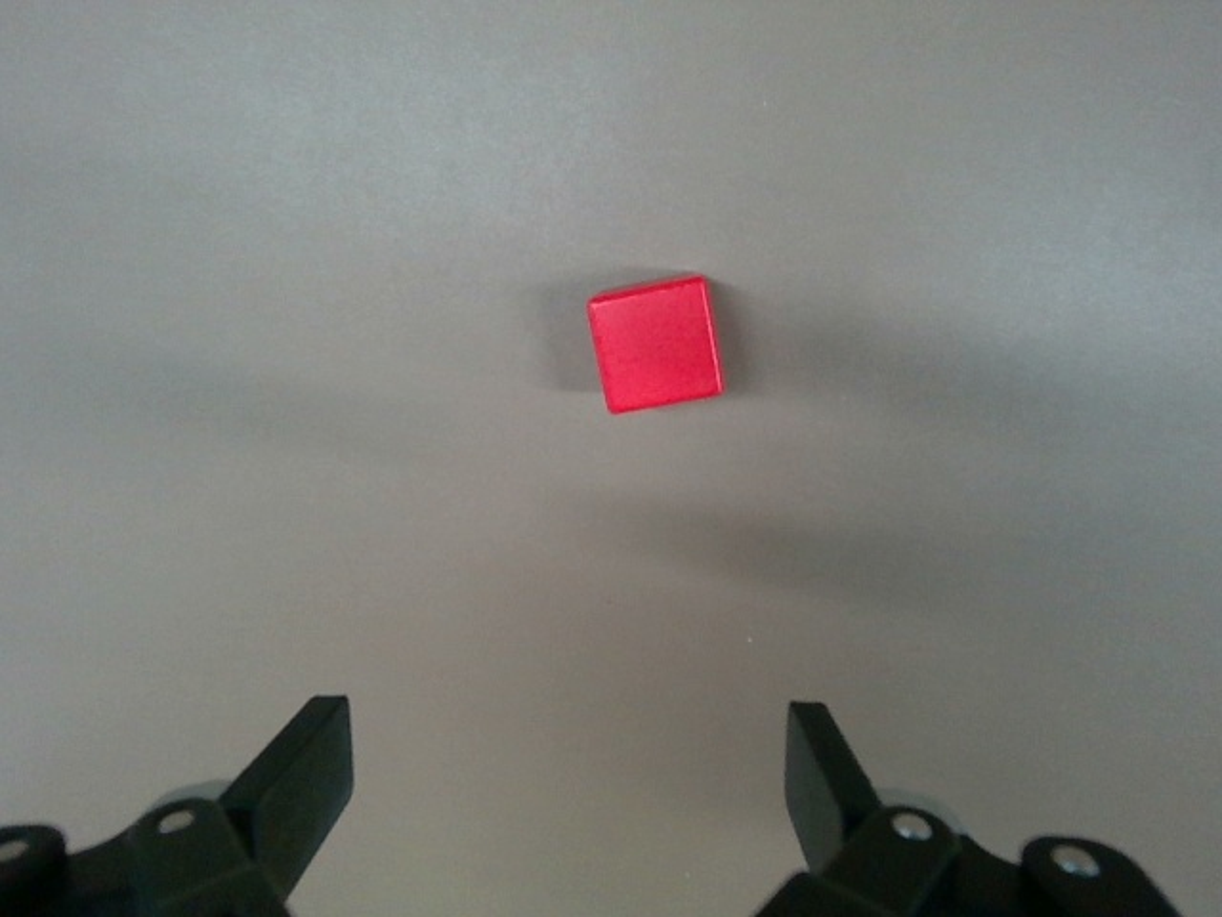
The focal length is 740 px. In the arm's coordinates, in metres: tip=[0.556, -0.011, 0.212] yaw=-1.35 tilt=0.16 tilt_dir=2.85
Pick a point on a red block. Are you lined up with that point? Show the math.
Red block: at (655, 335)
Where the gripper would land: (628, 495)
Gap right in the image ≈ 0.015 m
Gap up in the image ≈ 0.082 m
Image right, in the arm's axes = (cos(yaw), sin(yaw)) = (cos(-1.35), sin(-1.35)) = (0.219, -0.976)
Image up, in the arm's axes = (-sin(yaw), cos(yaw)) = (0.976, 0.219)
Move = gap right × image right + gap up × image up = 0.015 × (0.219, -0.976) + 0.082 × (0.976, 0.219) = (0.083, 0.003) m
Target = tip + move = (0.556, -0.011) + (0.083, 0.003) = (0.639, -0.008) m
Distance to move = √(0.083² + 0.003²) = 0.083 m
Lined up (within 0.02 m)? 0.083 ≥ 0.02, so no
